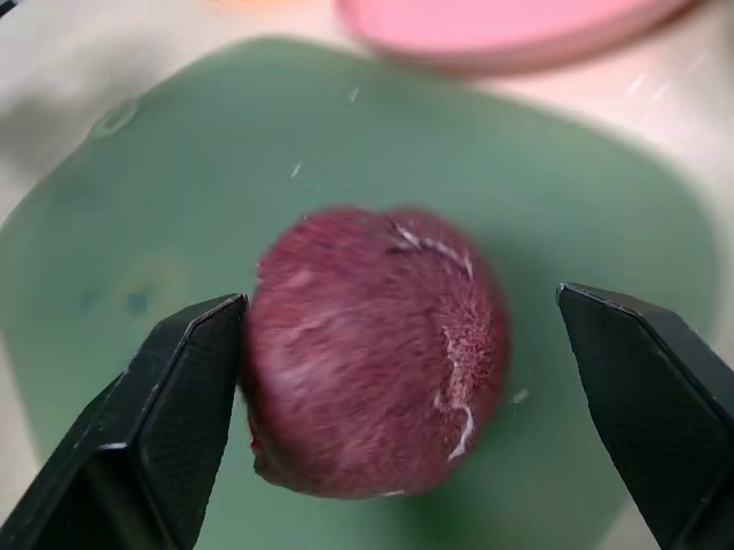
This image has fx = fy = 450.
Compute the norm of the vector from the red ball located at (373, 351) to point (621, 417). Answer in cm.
~4.4 centimetres
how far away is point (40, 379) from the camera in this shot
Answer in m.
~0.191 metres
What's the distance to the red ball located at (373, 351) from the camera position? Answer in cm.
~8.1 centimetres
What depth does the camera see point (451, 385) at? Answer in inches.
~3.2 inches
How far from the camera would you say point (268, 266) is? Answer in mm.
~89 millimetres
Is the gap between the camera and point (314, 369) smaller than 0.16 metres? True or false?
True
